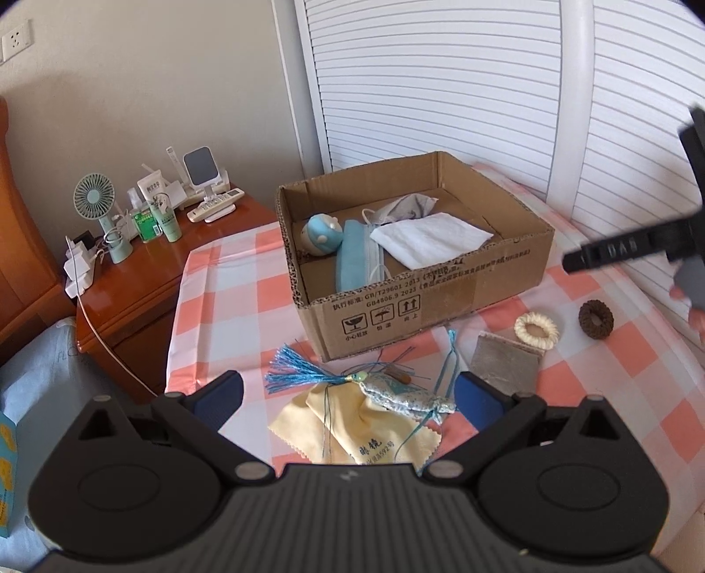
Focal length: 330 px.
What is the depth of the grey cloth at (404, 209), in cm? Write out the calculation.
True size: about 9.9 cm
Edge pixels: (366, 221), (437, 199)
Size in the image = sqrt((437 - 366)^2 + (221 - 199)^2) = 74 px
Depth = focal length * true size / size in the image = 330 * 9.9 / 74 = 44.1 cm
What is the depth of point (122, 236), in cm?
61.2
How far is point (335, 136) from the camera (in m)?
0.912
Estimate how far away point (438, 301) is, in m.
0.284
